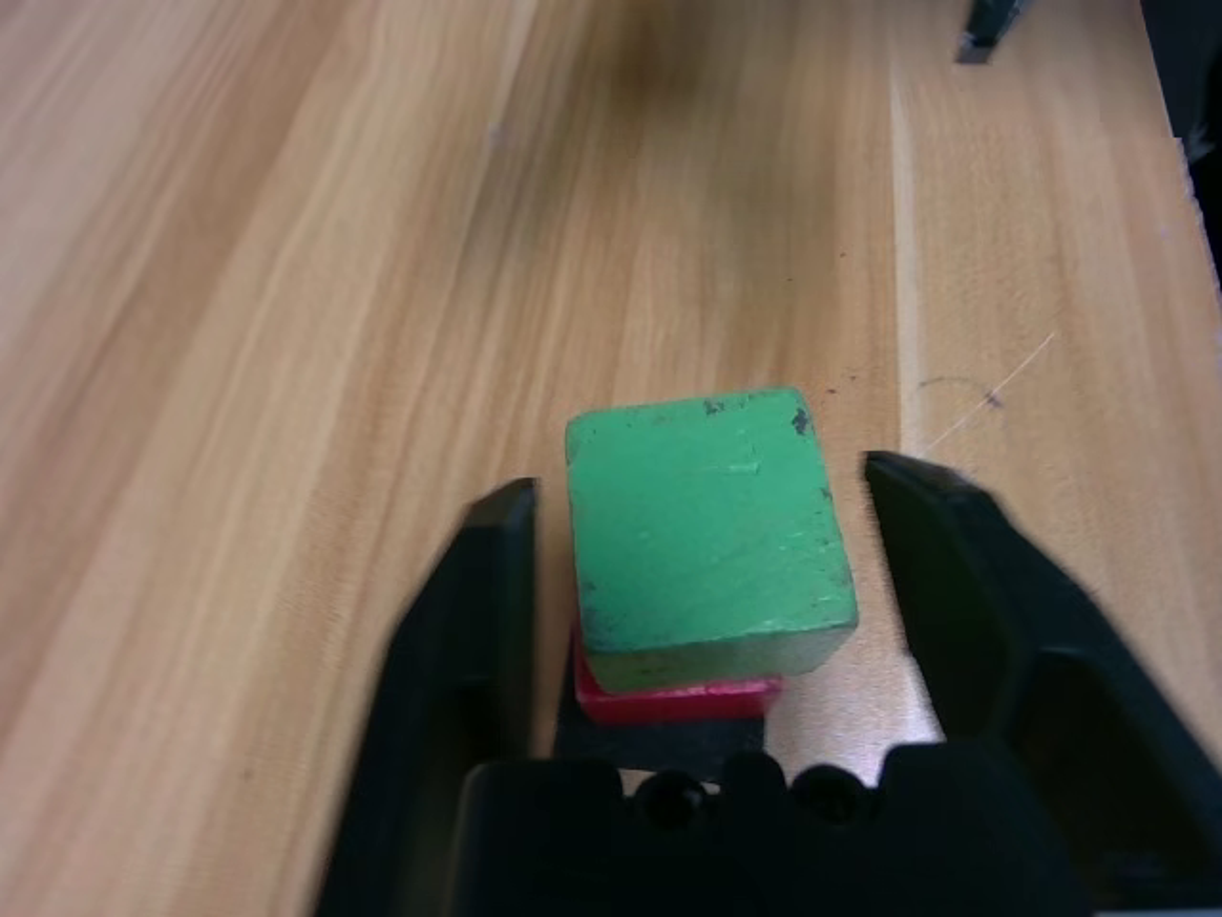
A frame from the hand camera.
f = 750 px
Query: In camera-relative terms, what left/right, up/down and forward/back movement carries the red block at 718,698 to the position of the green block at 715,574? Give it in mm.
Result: Left by 5 millimeters; up by 30 millimeters; back by 30 millimeters
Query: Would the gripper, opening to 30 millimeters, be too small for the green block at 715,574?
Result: Yes
